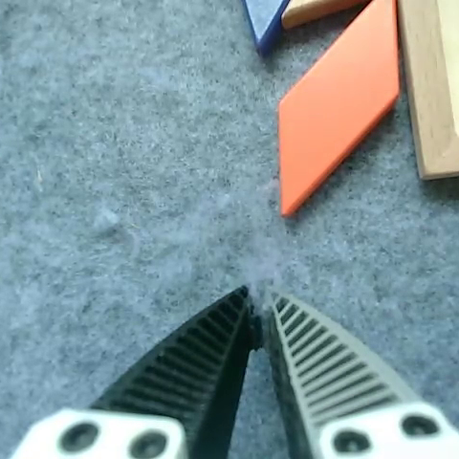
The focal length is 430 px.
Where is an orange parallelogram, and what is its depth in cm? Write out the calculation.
Position in the image: (339, 106)
Endpoints: (302, 75), (368, 133)
Size in pixels = sqrt((368 - 302)^2 + (133 - 75)^2) = 88 px
Physical size: about 2.6 cm
Depth = focal length * physical size / size in pixels = 430 * 2.6 / 88 = 12.7 cm
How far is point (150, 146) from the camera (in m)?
0.144
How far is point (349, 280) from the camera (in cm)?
13.2
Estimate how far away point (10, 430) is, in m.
0.144
